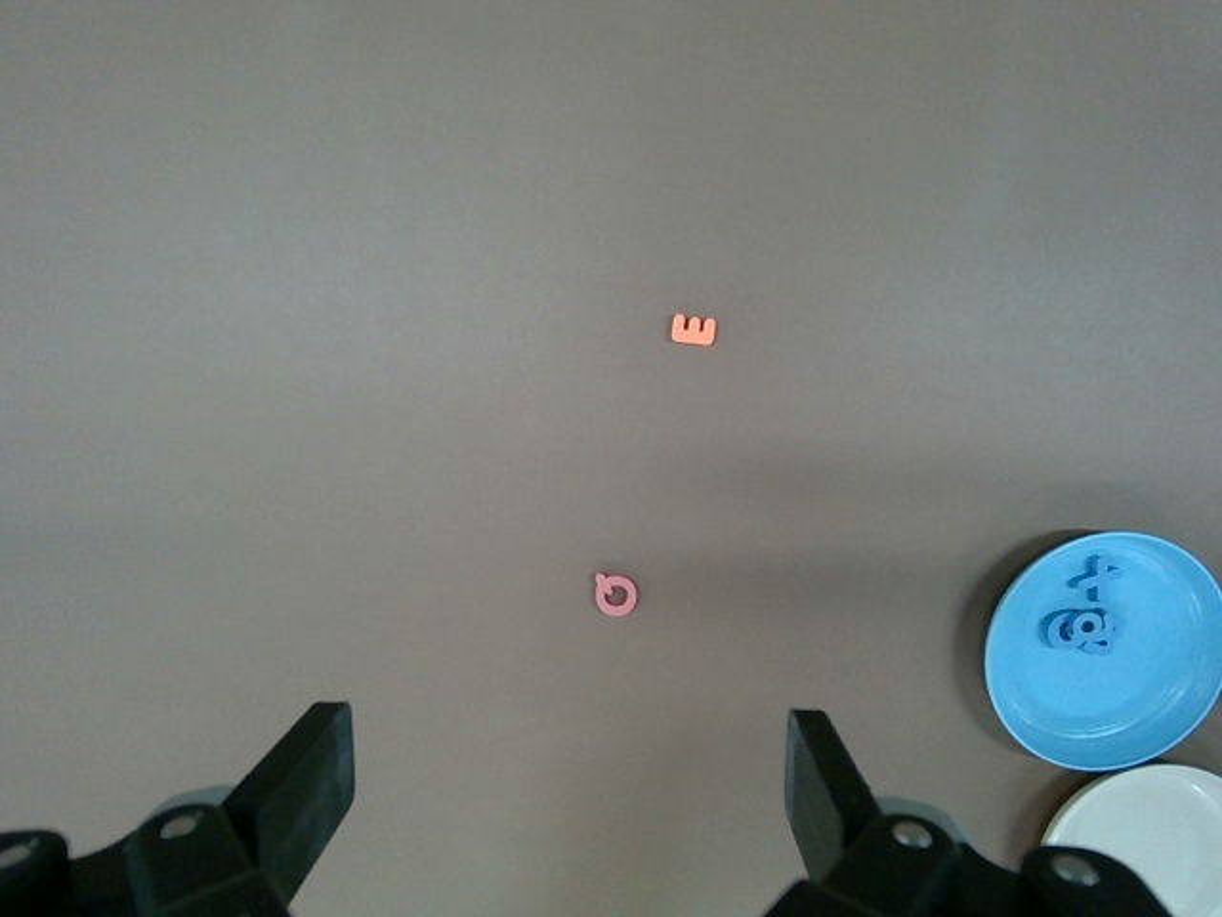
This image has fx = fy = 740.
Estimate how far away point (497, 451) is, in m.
0.58
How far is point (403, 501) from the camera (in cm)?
58.0
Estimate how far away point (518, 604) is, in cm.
59.2
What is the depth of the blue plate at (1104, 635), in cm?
61.4
